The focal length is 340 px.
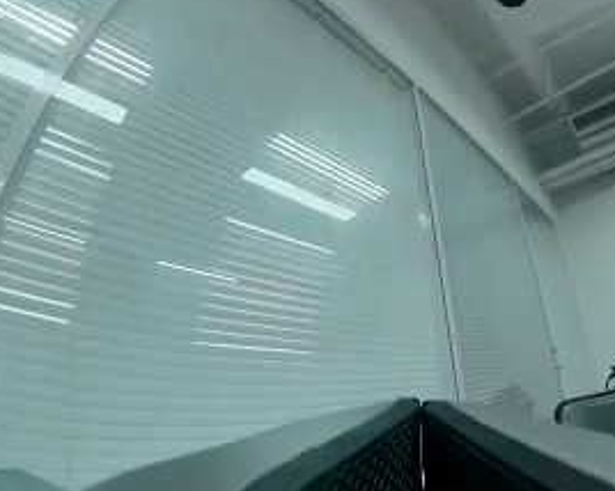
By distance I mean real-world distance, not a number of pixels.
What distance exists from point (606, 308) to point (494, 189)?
5.654 feet

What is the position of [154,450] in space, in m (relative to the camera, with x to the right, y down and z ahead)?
(-0.247, 0.306, 0.506)

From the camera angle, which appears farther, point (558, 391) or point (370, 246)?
point (558, 391)

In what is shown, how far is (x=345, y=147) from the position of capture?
103.0 centimetres

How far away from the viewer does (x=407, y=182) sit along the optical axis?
3.886 feet

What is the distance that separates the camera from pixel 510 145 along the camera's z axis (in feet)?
7.54

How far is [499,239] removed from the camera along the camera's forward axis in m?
1.55

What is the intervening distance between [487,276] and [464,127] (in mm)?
891

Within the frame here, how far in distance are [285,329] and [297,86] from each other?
2.249ft

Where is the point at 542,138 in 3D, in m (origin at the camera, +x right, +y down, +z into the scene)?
(2.250, -1.075, 2.756)

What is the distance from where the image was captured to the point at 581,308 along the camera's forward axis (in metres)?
2.34

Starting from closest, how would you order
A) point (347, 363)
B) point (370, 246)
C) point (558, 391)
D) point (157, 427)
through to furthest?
point (157, 427)
point (347, 363)
point (370, 246)
point (558, 391)

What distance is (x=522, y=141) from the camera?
2631 millimetres

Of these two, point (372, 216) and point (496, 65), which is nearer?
point (372, 216)

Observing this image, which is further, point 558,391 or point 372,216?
point 558,391

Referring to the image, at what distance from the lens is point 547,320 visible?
1648mm

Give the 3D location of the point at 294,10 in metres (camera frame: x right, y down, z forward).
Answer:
(-0.089, -0.814, 1.102)

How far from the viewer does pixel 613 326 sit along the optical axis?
2.08 meters

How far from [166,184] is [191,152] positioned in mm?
95

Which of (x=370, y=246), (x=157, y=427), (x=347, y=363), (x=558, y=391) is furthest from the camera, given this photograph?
(x=558, y=391)

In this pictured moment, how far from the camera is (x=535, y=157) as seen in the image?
2.81 m

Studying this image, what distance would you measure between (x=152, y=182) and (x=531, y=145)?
339.5 cm

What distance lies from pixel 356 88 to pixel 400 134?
24.7 centimetres
